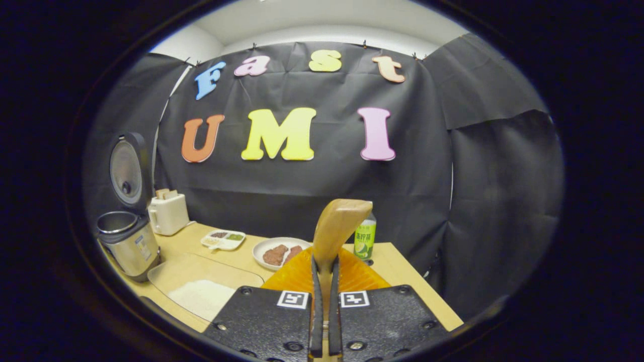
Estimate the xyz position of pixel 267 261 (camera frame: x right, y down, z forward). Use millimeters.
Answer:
(-154, 251, 399)

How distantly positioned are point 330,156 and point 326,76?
1.681 feet

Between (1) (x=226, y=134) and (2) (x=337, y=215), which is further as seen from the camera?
(1) (x=226, y=134)

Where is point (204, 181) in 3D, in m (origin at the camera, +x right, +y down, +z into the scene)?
(-0.600, -0.018, 0.675)

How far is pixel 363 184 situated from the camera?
27.21 inches

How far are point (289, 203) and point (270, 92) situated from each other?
645 millimetres

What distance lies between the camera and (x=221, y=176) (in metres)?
0.683

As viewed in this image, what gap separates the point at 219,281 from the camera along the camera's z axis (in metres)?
0.264

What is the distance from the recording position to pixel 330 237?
102 millimetres

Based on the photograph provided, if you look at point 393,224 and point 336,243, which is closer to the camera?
point 336,243

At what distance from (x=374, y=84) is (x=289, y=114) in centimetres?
48.7

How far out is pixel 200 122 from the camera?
26.10 inches

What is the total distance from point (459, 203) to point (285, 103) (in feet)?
3.383

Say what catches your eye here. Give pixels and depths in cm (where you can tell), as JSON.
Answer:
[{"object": "small divided dish", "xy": [224, 239], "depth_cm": 49.2}, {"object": "white plate", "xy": [261, 247], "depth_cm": 47.8}, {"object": "white toaster", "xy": [167, 211]}, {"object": "wooden spoon", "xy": [336, 229], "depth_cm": 10.0}, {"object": "green-labelled bottle", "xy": [365, 240], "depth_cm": 42.7}]

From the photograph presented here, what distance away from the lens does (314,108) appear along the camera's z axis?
69.6 centimetres

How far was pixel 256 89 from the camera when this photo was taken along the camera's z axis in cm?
68.1

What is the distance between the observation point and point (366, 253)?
0.428m

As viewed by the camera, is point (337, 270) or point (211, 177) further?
point (211, 177)
